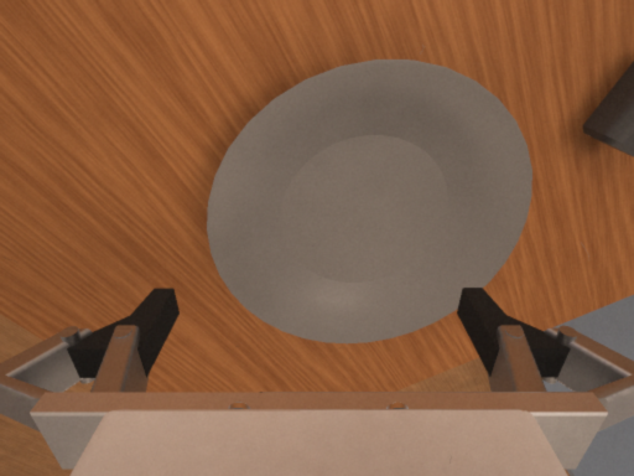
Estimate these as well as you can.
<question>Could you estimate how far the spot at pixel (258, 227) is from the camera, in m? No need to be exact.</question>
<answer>0.21 metres</answer>
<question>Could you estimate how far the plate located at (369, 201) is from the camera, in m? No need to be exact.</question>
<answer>0.22 metres</answer>
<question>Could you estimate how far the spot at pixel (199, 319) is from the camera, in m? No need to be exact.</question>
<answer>0.26 metres</answer>
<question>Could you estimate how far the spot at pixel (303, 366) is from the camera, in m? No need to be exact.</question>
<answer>0.31 metres</answer>
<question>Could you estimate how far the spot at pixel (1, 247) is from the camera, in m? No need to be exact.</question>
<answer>0.22 metres</answer>
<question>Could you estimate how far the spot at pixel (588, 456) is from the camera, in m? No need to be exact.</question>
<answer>0.99 metres</answer>
